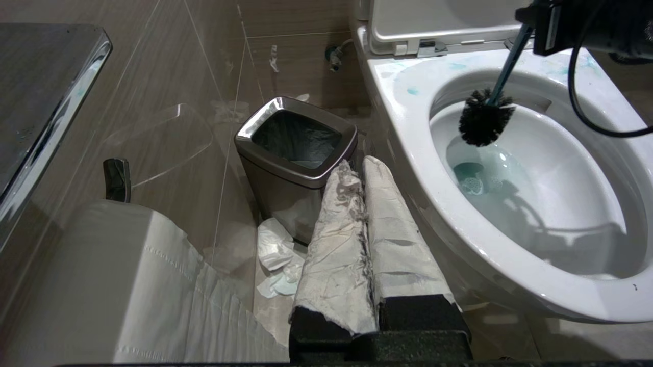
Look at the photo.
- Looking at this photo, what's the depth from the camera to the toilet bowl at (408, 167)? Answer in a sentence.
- The camera is separated from the toilet bowl at (408, 167) by 49.2 centimeters.
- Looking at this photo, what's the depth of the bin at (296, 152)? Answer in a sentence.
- The camera is separated from the bin at (296, 152) by 84.4 centimeters.
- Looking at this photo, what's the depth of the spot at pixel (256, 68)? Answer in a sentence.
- The camera is separated from the spot at pixel (256, 68) by 105.6 centimeters.
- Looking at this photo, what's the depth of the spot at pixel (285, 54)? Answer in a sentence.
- The camera is separated from the spot at pixel (285, 54) by 102.0 centimeters.
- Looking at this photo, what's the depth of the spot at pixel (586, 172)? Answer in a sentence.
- The camera is separated from the spot at pixel (586, 172) by 55.4 centimeters.
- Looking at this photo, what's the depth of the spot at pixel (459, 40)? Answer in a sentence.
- The camera is separated from the spot at pixel (459, 40) by 60.8 centimeters.
